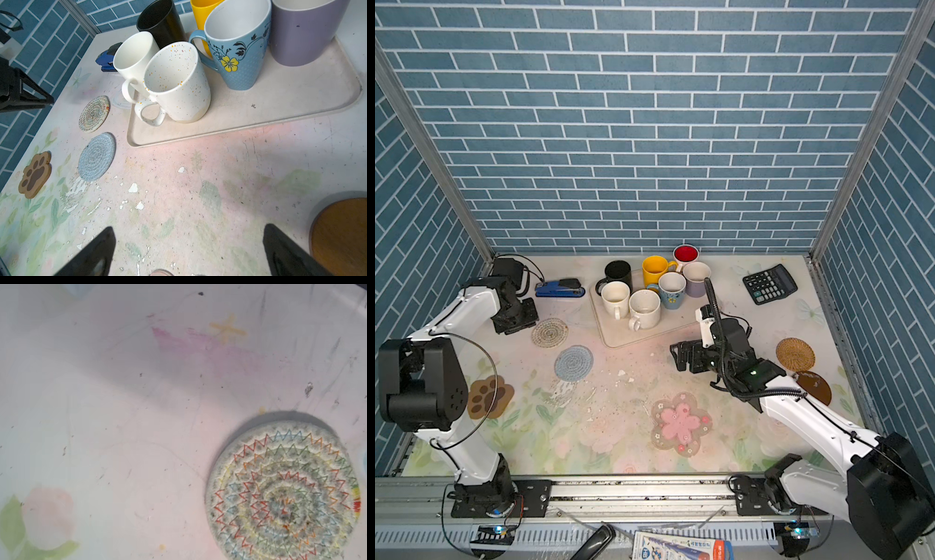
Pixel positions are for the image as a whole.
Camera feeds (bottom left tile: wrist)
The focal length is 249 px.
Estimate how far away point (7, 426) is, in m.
0.175
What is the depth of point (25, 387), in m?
0.172
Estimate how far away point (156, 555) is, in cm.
18.6
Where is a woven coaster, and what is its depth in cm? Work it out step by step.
Pixel: (281, 499)
Endpoints: (209, 527), (355, 477)
Size in the image = √((355 - 209)² + (527 - 477)²) = 154 px
Real size ≈ 11.0 cm
Distance = focal length × real size / size in the image = 249 × 11.0 / 154 = 17.8 cm
